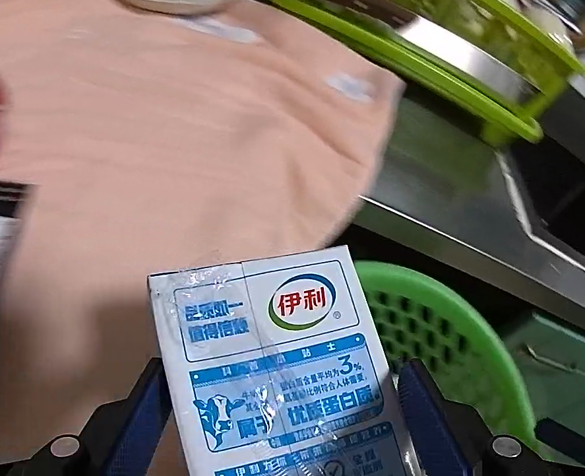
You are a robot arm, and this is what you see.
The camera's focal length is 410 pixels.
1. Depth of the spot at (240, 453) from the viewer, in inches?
About 3.7 in
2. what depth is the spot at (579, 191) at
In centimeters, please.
About 58.9 cm
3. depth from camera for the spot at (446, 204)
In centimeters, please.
About 36.7 cm
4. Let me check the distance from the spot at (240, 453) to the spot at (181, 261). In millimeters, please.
About 135 mm
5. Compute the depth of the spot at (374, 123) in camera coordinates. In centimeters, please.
About 37.3 cm
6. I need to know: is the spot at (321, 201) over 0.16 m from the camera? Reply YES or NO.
YES
